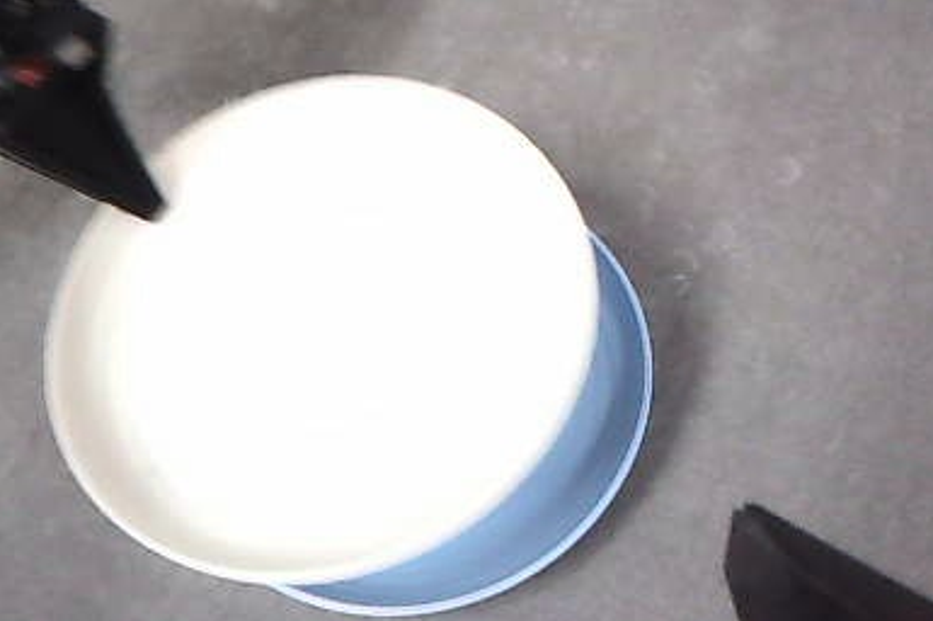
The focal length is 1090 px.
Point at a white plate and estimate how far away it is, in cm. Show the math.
Pixel: (330, 323)
Endpoints: (71, 256), (645, 426)
Size in pixels = √((645 − 71)² + (426 − 256)²) = 599 px
Actual size ≈ 22.5 cm
Distance = focal length × actual size ÷ size in pixels = 1090 × 22.5 ÷ 599 = 40.9 cm
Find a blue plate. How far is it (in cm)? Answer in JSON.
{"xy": [558, 515], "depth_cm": 40.3}
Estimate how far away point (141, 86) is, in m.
0.597
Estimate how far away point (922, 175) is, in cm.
45.5
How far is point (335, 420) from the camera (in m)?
0.374
